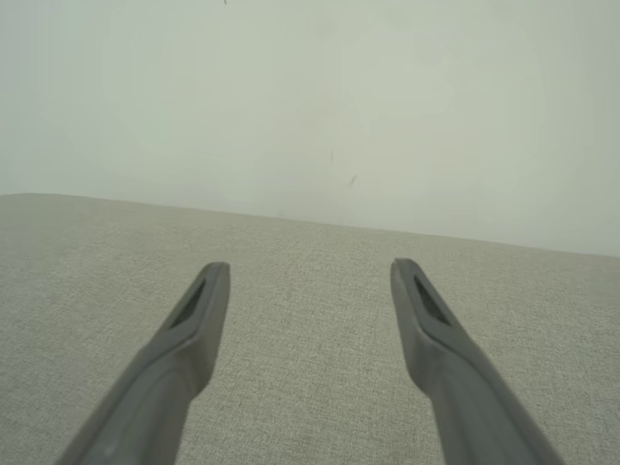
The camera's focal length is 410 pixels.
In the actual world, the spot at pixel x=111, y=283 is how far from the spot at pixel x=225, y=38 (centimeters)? About 40.6 cm.
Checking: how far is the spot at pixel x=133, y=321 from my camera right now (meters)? About 0.299 m.
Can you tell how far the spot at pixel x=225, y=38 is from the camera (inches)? About 23.4 in.
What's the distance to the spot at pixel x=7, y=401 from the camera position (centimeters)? About 24.0 cm.
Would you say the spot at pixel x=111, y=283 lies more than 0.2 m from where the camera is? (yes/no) Yes.
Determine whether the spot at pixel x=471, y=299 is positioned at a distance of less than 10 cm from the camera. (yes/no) No.
